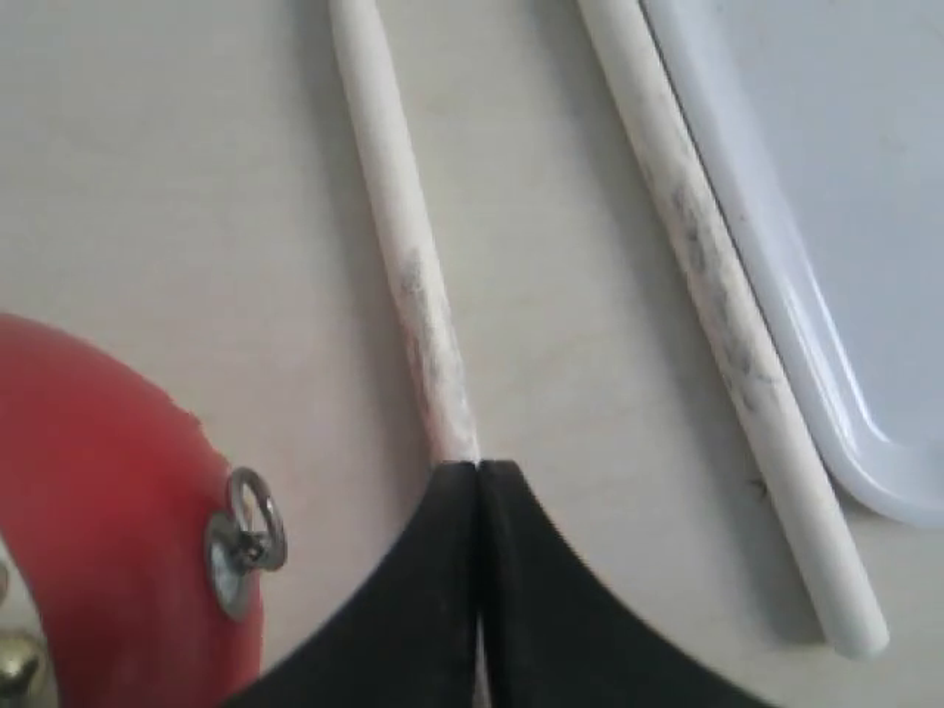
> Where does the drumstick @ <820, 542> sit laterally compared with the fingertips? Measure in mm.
Right by 86 millimetres
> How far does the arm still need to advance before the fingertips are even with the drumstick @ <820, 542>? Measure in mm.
51 millimetres
